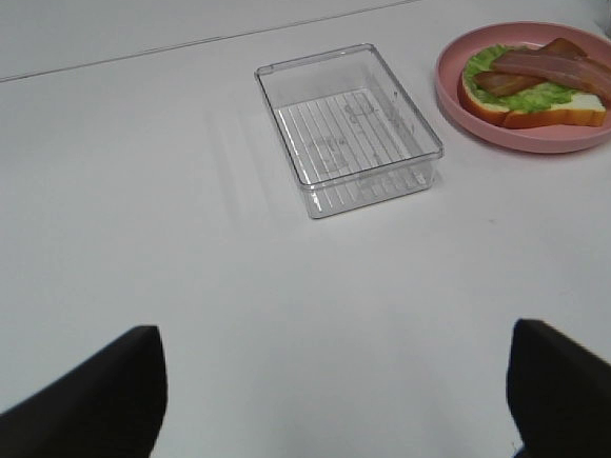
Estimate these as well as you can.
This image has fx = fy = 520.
Which way should the end effector shift to line up with the plate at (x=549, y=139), left or right? Reply in plain English.
right

Estimate the camera's range to the plate. Round it. Reply in plain English.
It's 0.49 m away.

